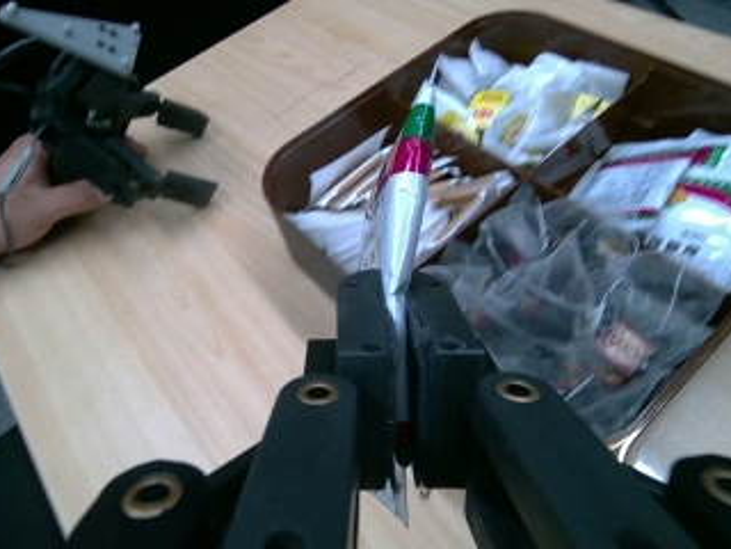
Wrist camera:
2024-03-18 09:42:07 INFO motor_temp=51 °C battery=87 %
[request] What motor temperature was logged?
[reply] The logged motor temperature was 51 °C.
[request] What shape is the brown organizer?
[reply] It is roughly rectangular with rounded corners.
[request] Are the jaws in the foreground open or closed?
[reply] Closed
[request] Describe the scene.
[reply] A black gripper holds a silver packet with red and green bands above a light wooden table. Behind it is a brown divided container filled with various packets and sheer pouches. On the left, a hand is next to another black gripper.
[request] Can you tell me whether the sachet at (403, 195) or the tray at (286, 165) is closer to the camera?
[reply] sachet
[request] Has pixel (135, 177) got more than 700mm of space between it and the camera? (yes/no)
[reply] no
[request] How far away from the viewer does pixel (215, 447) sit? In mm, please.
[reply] 285
